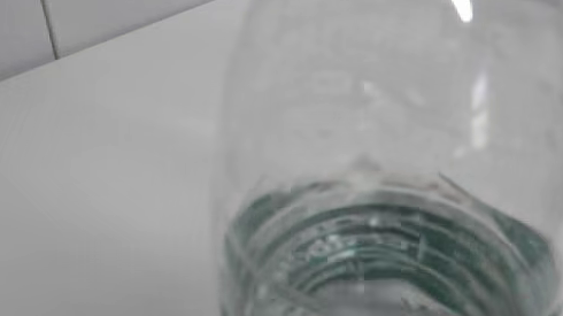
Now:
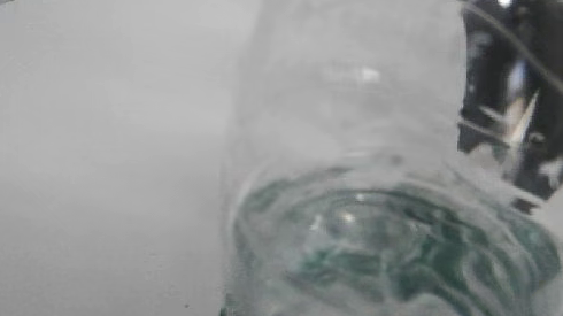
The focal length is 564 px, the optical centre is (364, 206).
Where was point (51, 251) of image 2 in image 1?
out of view
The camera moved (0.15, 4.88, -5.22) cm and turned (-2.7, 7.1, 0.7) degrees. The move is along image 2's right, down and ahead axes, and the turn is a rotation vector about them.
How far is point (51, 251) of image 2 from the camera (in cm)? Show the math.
Same point in image 1: out of view, so can't triangulate
Estimated depth ≈ 22.0 cm
